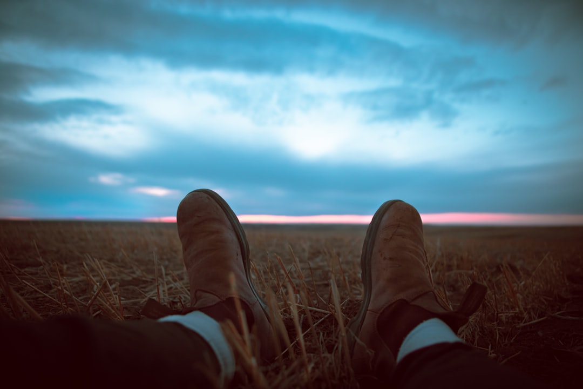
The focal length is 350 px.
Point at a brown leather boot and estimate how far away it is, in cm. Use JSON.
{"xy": [397, 291], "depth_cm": 53.7}
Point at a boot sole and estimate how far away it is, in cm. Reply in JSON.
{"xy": [366, 273], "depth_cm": 61.4}
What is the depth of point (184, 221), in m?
0.69
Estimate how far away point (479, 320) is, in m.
0.59
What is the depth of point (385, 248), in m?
0.62
